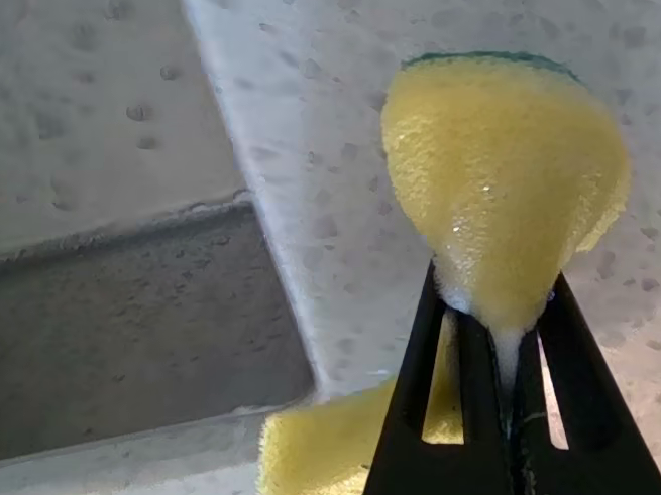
- camera-to-point at (202, 480) distance: 15.7 centimetres
- closest between the point at (140, 206) and the point at (467, 483): the point at (467, 483)
- camera proximity the point at (453, 192) vs the point at (177, 412): the point at (453, 192)
- the point at (567, 327) distance to camera: 9.5 centimetres
- the point at (536, 54) camera distance: 11.4 centimetres
- the point at (140, 206) distance from the point at (177, 412): 19.4 centimetres
- dist the point at (467, 483) to the point at (202, 480): 10.0 centimetres
